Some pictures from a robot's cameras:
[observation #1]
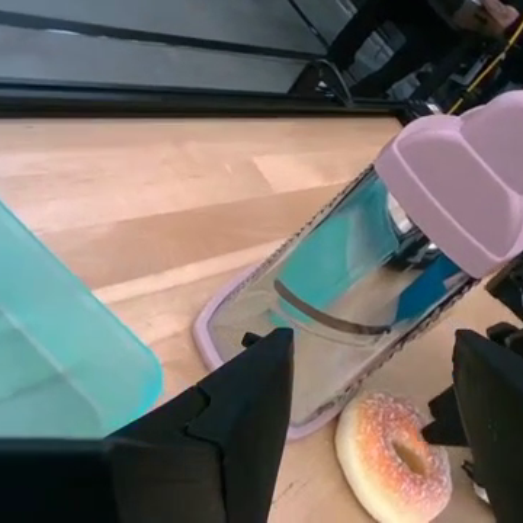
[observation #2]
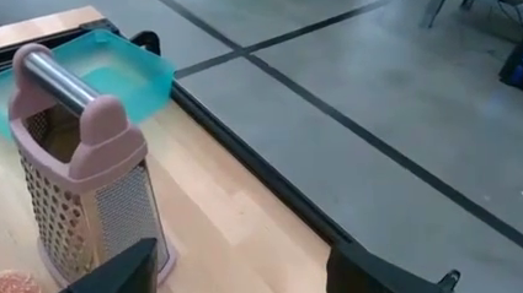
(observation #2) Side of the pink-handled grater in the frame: left.
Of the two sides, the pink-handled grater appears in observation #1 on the right.
